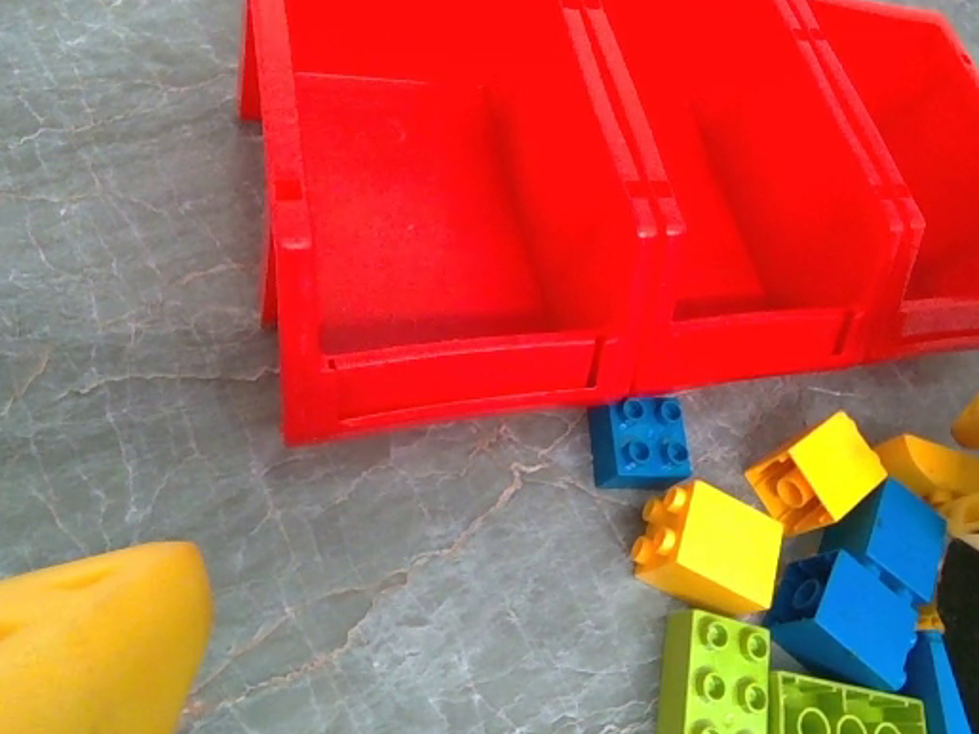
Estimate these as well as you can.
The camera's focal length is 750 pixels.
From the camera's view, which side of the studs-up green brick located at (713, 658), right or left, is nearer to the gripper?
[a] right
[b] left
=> [b]
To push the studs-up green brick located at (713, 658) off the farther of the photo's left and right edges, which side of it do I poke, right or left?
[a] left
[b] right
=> [b]
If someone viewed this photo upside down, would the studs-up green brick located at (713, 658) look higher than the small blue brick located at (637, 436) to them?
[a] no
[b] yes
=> [b]
